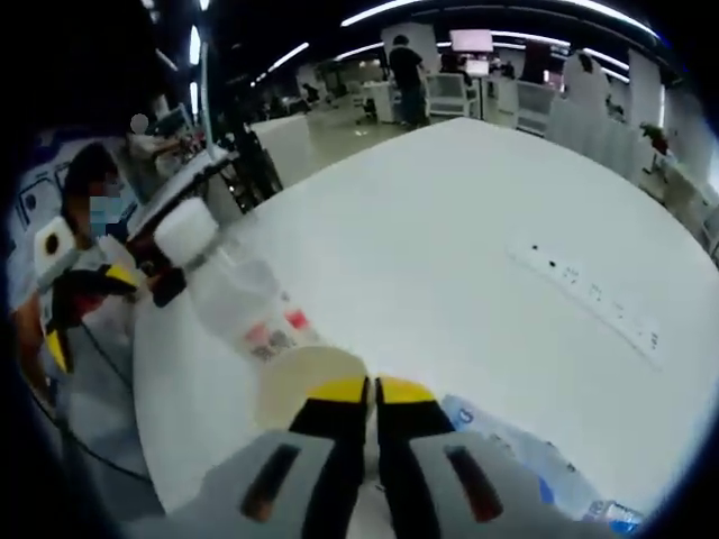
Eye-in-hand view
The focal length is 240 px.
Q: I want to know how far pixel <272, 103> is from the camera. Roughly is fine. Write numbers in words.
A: three hundred ninety-four centimetres
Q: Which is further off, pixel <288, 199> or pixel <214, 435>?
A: pixel <288, 199>
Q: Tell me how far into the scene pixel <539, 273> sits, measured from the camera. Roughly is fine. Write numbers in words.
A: twenty-two centimetres
